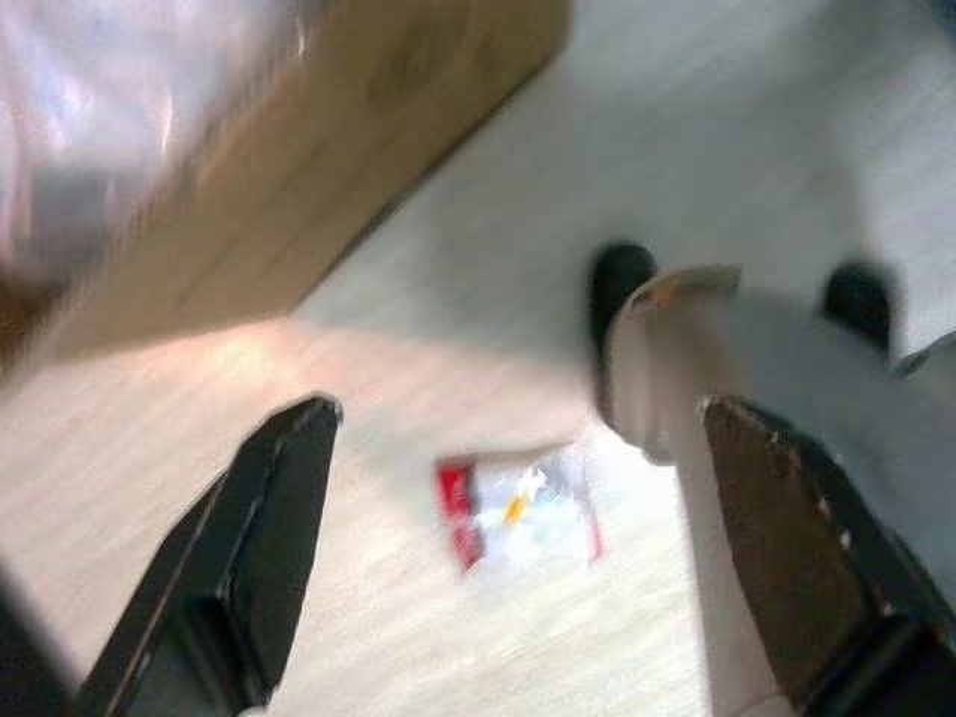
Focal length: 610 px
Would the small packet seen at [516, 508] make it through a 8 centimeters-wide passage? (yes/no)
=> No.
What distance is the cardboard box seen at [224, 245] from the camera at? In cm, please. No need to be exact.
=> The cardboard box seen at [224, 245] sits about 36 centimeters away.
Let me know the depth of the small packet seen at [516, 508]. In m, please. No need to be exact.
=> Looks like 0.63 meters.
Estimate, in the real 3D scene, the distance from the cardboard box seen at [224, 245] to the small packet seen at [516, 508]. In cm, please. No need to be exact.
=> Close to 40 centimeters.
